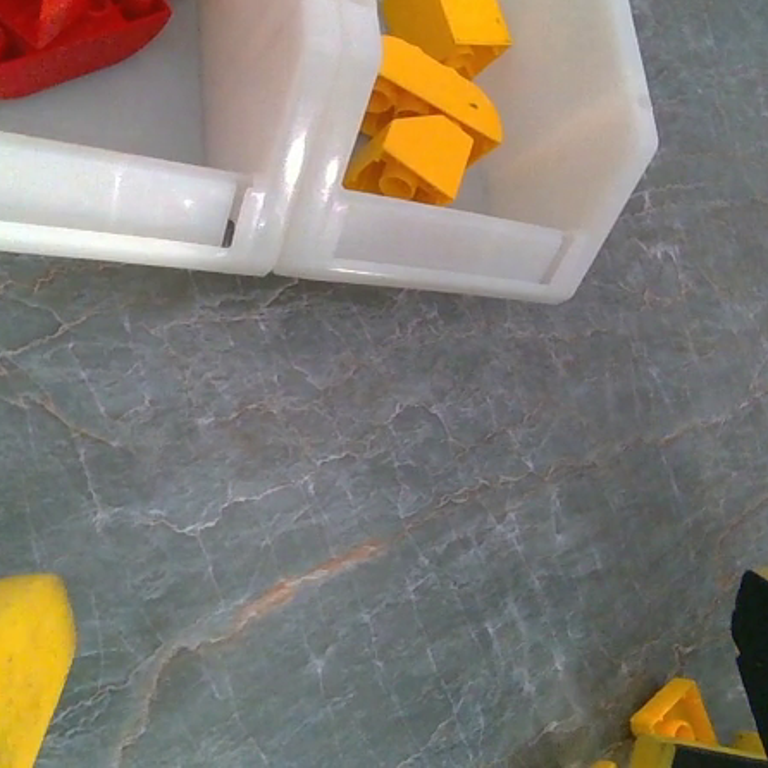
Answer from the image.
(1) Tell me the up/down offset of the red lego at (128, 11) relative to the end effector's line of sight in the wrist image. Report lengths in inches.
Solution: 3.0 inches up
(2) Along the approach direction, how far must the gripper still advance to reach the red lego at (128, 11)? Report lengths in inches.
Solution: 6.0 inches
(3) Tell me whether the red lego at (128, 11) is left or right of the end effector.
Solution: left
